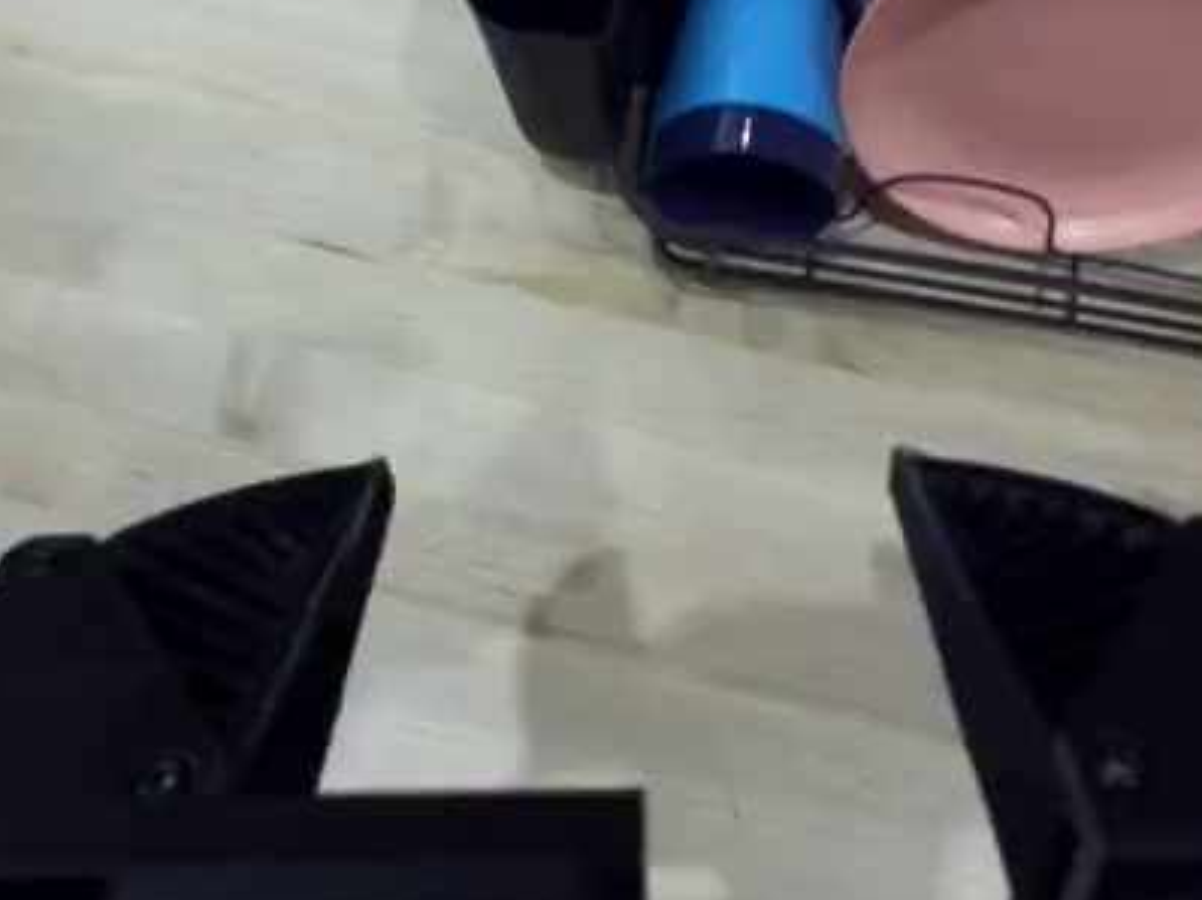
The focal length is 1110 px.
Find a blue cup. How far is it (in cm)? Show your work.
Location: (744, 152)
Edge pixels: (659, 90), (839, 108)
Apparent span = sqrt((839 - 659)**2 + (108 - 90)**2) = 181 px
Physical span ~ 6.7 cm
Depth = focal length * physical span / apparent span = 1110 * 6.7 / 181 = 41.1 cm
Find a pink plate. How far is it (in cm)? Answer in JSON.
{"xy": [1118, 52], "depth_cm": 38.7}
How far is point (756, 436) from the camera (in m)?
0.460
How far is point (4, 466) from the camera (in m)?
0.458
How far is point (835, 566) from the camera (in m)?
0.447
